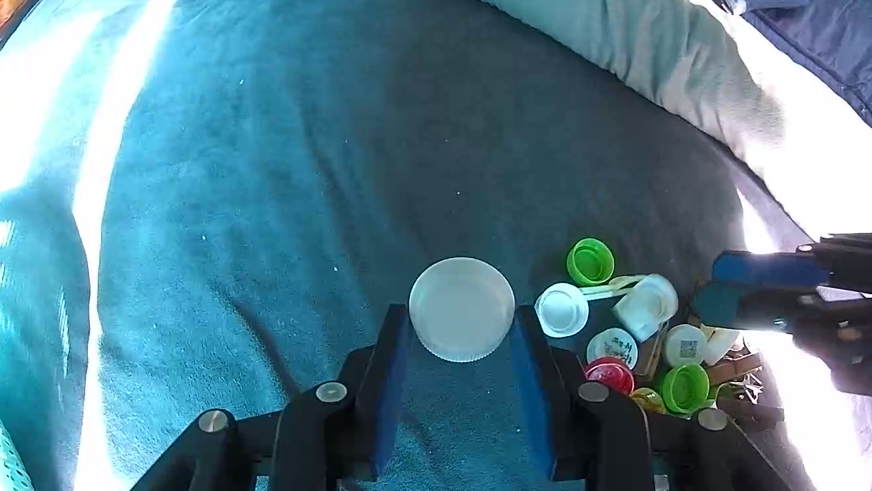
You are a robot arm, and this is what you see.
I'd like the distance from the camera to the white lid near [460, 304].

11.4cm

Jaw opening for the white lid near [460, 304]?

3.1cm

